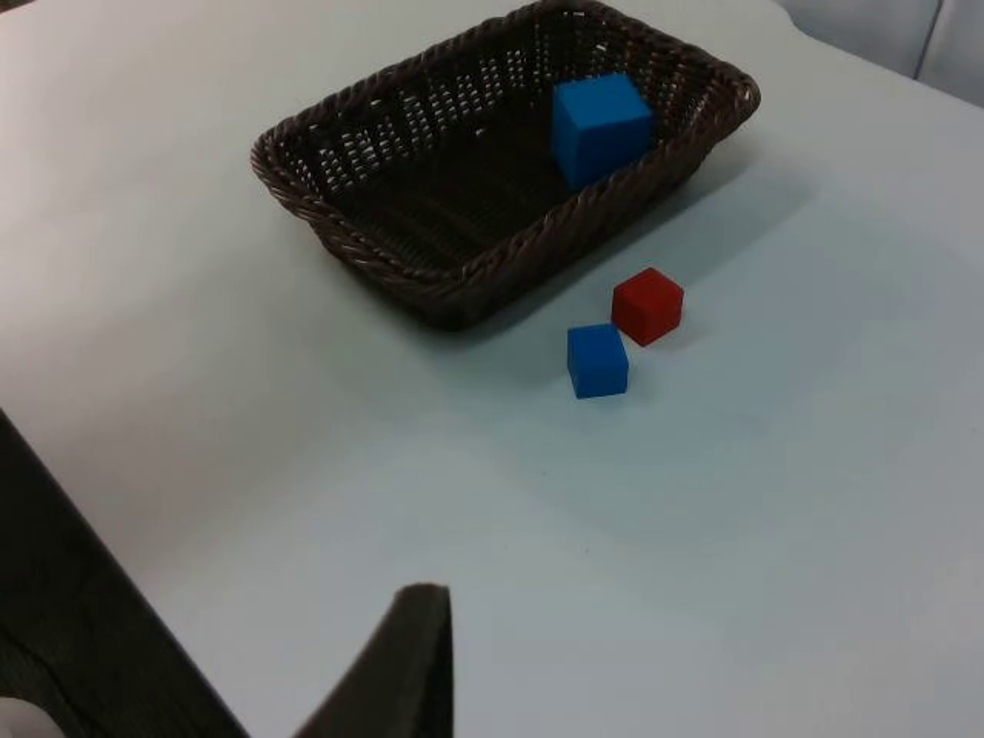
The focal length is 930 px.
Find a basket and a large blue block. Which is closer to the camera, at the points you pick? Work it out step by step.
Basket: pixel (385, 254), depth ≈ 50.7 cm
Large blue block: pixel (598, 129), depth ≈ 59.0 cm
Compare the depths: 50.7 < 59.0
Answer: basket
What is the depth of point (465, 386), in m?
0.532
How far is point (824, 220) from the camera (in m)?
0.625
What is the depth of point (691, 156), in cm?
59.3
